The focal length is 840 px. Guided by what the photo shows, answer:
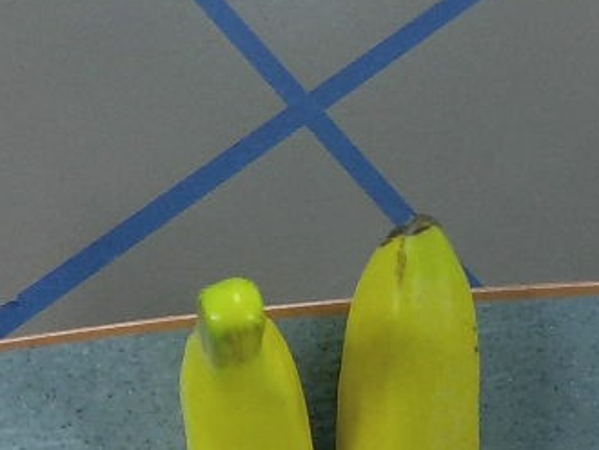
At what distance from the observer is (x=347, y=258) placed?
0.33 m

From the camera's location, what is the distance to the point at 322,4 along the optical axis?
0.36m

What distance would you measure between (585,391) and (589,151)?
13.1 cm

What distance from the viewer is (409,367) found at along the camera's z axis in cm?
21.2

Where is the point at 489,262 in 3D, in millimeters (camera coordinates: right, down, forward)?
(75, 15, 330)

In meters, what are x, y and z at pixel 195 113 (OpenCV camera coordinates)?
(-0.041, -0.044, 0.342)

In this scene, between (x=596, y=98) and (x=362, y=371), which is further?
(x=596, y=98)

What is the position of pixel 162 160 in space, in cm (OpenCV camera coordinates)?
(-5.3, -2.5, 33.4)

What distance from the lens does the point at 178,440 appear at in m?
0.24

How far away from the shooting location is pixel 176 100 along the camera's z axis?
0.34 meters

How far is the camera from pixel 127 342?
9.76 inches

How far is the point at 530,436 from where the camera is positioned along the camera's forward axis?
25.5 cm

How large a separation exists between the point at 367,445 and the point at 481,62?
0.20 meters

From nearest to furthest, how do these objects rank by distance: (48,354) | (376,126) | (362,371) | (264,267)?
1. (362,371)
2. (48,354)
3. (264,267)
4. (376,126)

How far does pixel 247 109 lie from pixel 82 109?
6.3 centimetres

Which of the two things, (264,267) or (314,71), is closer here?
(264,267)

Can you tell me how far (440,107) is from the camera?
1.154ft

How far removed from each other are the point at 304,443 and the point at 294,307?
0.05 meters

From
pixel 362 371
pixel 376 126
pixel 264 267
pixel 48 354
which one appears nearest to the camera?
pixel 362 371

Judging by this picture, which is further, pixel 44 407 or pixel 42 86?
pixel 42 86

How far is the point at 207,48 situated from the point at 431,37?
94 millimetres

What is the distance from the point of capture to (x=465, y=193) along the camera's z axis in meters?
0.34

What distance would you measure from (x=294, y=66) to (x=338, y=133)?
3.4 cm
